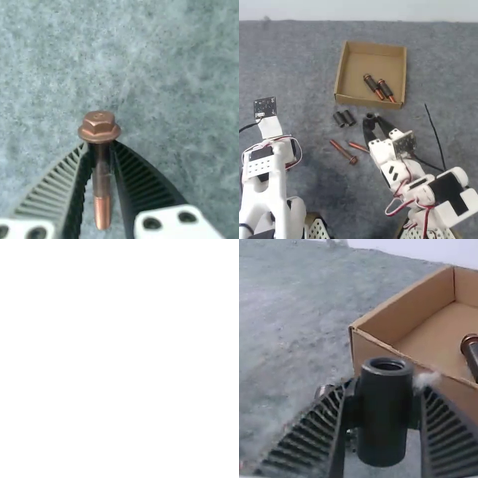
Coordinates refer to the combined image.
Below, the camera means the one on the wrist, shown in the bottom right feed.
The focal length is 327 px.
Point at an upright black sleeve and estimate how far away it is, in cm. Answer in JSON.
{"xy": [383, 407], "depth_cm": 10.7}
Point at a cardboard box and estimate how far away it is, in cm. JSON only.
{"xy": [406, 314], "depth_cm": 27.5}
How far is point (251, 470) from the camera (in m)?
0.07
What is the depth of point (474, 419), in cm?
18.9
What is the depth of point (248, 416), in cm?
21.0
